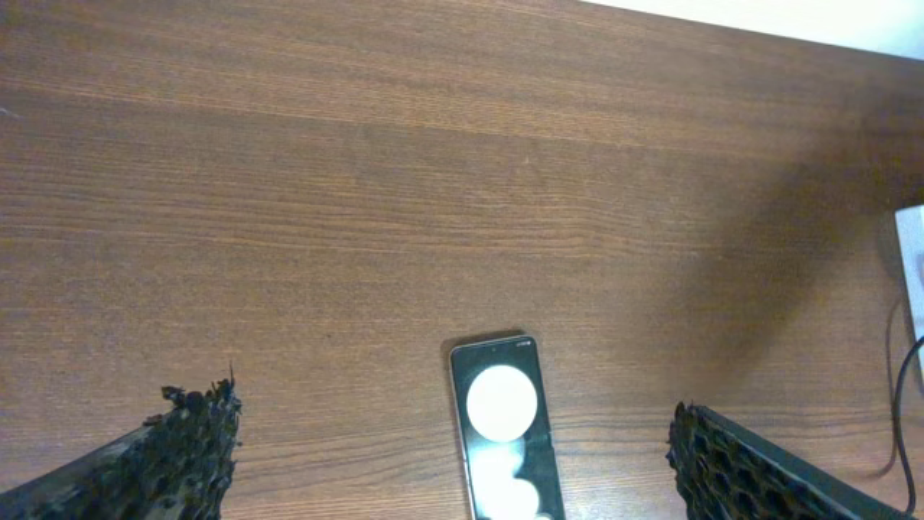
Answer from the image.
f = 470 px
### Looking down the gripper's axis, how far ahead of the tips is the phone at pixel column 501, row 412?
Still 0.205 metres.

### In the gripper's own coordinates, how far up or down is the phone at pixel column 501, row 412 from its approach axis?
It's 0.194 metres down in the gripper's frame.

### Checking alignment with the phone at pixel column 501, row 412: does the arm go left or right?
My answer: right.

